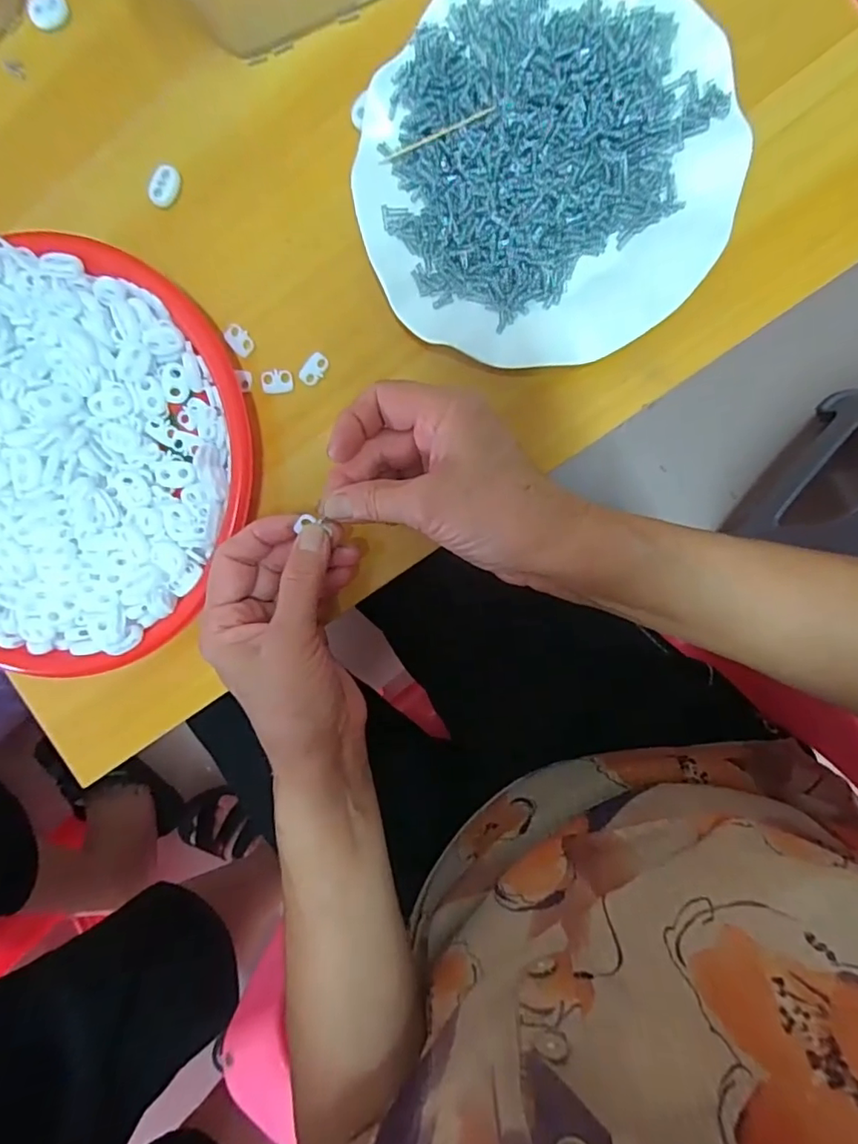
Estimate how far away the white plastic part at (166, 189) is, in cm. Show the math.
Edges: (164, 164), (164, 209)
Real size ~ 2.5 cm
Size in the image = 209 - 164 = 45 px
Focal length ~ 540 px
Distance = focal length * real size / size in the image = 540 * 2.5 / 45 = 30.0 cm
